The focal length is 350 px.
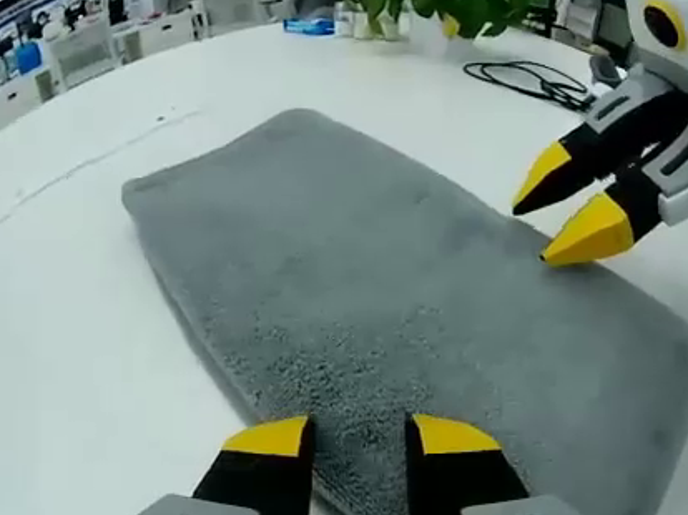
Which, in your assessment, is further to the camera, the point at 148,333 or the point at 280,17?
the point at 280,17

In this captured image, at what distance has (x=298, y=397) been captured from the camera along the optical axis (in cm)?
12.7

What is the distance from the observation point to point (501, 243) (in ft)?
0.611

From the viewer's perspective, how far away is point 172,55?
2.308ft

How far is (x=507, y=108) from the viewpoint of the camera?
0.396 metres

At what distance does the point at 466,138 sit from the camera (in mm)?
321

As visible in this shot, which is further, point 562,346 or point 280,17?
point 280,17

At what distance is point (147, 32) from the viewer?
1839 mm

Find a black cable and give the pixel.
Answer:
[527, 78]

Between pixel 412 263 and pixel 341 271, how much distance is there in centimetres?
3.6

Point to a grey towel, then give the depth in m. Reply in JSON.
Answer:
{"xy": [386, 296], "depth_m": 0.158}

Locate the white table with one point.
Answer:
(4, 338)

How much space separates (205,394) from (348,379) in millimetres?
68

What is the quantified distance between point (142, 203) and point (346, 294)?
0.539ft

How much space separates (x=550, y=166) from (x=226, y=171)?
216mm

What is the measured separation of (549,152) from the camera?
183 millimetres

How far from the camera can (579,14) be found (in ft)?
13.026

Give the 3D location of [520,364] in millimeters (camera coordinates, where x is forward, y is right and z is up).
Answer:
(129, 73, -45)

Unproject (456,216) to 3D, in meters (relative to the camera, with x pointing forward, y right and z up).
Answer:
(0.202, 0.067, 0.024)
